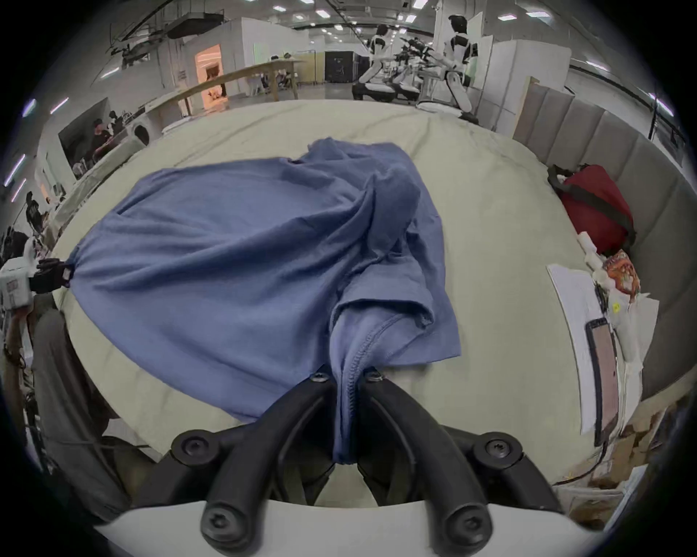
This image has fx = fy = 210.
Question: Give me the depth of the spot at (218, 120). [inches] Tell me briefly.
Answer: Estimated at 22.6 in.

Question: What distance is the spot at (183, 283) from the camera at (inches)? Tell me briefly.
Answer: The spot at (183, 283) sits about 7.8 in away.

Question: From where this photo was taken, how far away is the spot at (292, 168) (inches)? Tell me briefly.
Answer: Looks like 10.4 in.

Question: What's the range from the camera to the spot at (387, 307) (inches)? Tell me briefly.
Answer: 7.1 in.

